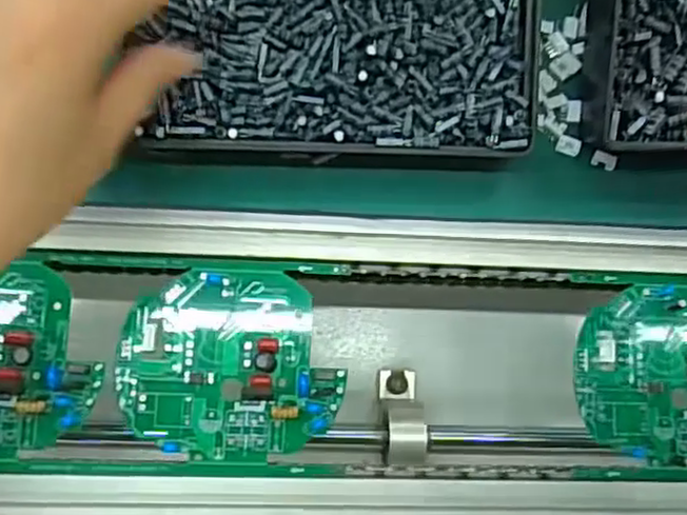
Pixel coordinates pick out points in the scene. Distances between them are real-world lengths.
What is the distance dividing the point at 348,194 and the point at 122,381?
0.142 meters

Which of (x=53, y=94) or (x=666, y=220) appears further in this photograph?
(x=666, y=220)

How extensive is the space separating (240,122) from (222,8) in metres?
0.050

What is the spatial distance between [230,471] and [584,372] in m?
0.167

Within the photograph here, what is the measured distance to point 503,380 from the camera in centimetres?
43.5

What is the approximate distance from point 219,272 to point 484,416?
7.50 inches

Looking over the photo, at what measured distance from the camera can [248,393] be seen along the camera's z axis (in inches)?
12.52

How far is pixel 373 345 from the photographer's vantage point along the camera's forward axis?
438 millimetres

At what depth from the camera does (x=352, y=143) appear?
0.315 meters

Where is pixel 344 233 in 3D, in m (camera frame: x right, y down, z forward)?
(0.000, -0.011, 0.334)

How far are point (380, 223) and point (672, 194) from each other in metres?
0.129

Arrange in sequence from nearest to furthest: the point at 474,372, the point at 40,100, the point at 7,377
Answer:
1. the point at 40,100
2. the point at 7,377
3. the point at 474,372

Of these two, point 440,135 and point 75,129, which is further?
point 440,135

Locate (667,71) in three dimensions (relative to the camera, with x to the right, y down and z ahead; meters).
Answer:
(0.142, -0.082, 0.321)

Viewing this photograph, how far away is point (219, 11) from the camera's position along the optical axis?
31.9 cm

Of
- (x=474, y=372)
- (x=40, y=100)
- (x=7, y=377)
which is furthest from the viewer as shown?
(x=474, y=372)

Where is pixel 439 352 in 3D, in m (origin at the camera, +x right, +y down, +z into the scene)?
(0.057, 0.056, 0.435)

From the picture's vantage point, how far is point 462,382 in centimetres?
43.2

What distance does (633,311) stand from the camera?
34.2 cm

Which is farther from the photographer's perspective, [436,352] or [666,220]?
[436,352]

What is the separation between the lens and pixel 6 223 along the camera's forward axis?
0.220m

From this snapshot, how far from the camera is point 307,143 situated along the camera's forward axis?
12.50 inches

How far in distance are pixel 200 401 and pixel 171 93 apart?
0.437ft
